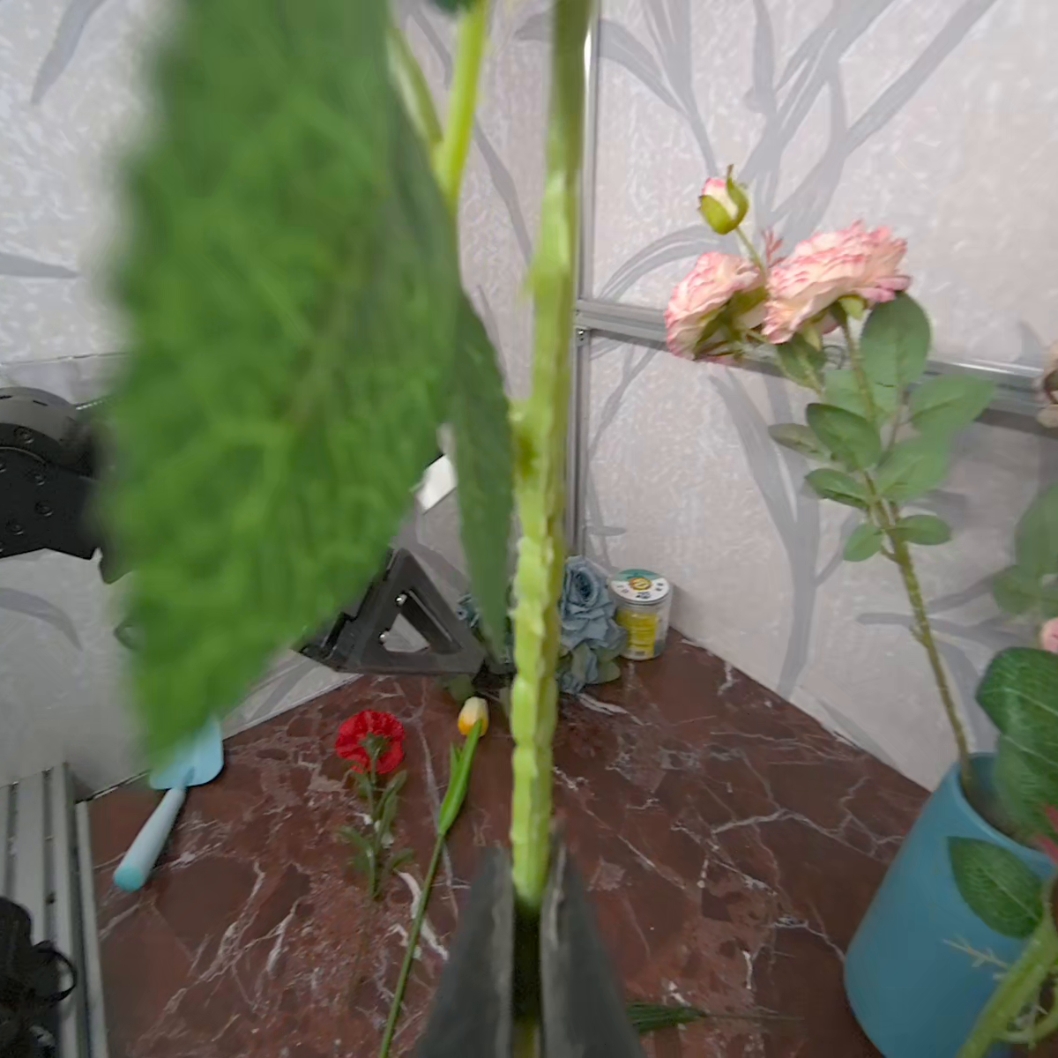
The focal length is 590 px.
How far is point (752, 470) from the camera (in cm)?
71.5
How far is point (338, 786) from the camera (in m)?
0.633
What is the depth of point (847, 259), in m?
0.313
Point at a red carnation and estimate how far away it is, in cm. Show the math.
Position in the image: (374, 733)
Edges: (337, 737), (403, 746)
Span in pixels = sqrt((403 - 337)^2 + (746 - 737)^2) = 67 px
True span ≈ 7.2 cm
Depth = focal length * true span / span in pixels = 590 * 7.2 / 67 = 63.4 cm
